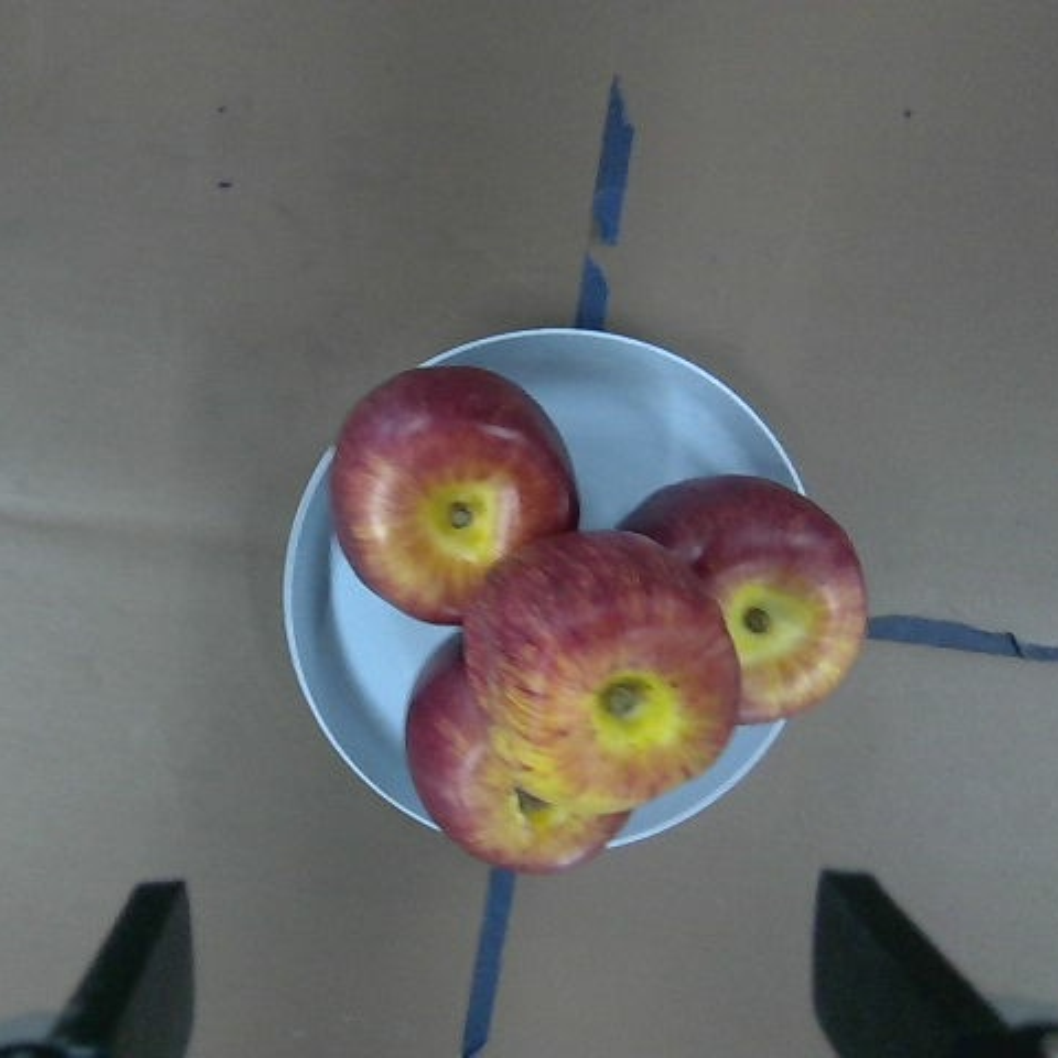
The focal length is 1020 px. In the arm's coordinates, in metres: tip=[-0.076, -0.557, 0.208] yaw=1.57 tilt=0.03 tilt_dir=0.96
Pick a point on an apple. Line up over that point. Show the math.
Apple: pixel (452, 472)
Going straight down, the gripper lands at: (452, 650)
Gap right in the picture ≈ -0.001 m
Gap up in the picture ≈ 0.059 m
Picture right, in the arm's axes = (cos(yaw), sin(yaw)) = (cos(1.57), sin(1.57)) = (0.001, 1.000)
Picture up, in the arm's axes = (-sin(yaw), cos(yaw)) = (-1.000, 0.001)
Move = gap right * picture right + gap up * picture up = -0.001 * (0.001, 1.000) + 0.059 * (-1.000, 0.001) = (-0.059, -0.001) m
New position = tip + move = (-0.076, -0.557) + (-0.059, -0.001) = (-0.135, -0.558) m
Distance to move = sqrt((-0.059)^2 + (-0.001)^2) = 0.059 m
Lined up to begin with (within 0.02 m)? 0.059 >= 0.02, so no
